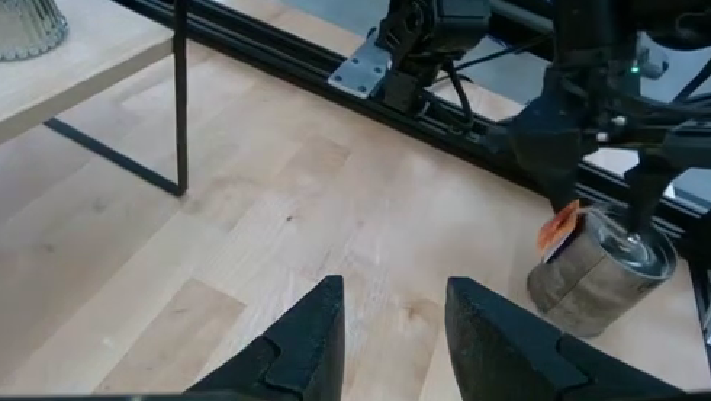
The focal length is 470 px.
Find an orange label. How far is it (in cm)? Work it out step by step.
Pixel: (557, 227)
Opposite edges: (539, 248), (580, 207)
Size in the image = sqrt((580 - 539)^2 + (248 - 207)^2) = 58 px
Actual size ≈ 4.5 cm
Distance = focal length * actual size / size in the image = 470 * 4.5 / 58 = 36.5 cm
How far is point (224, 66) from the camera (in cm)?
55.7
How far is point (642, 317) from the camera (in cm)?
43.0
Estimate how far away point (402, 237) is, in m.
0.430
